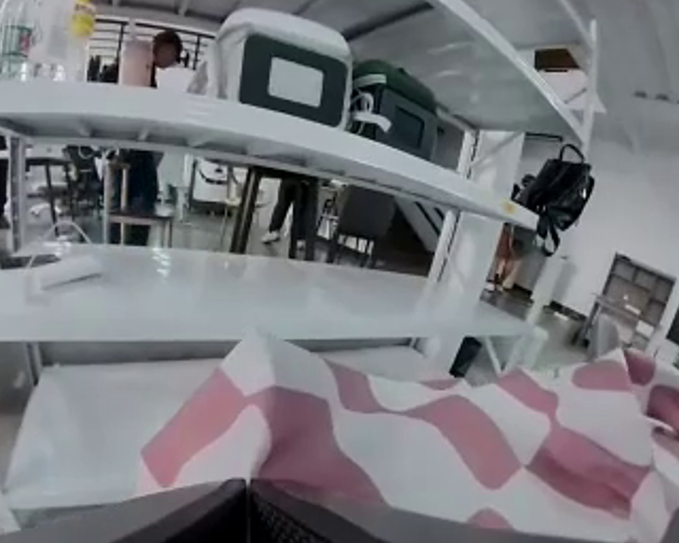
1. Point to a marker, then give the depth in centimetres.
I can't tell, because I don't see any marker.
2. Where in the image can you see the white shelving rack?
(198, 121)
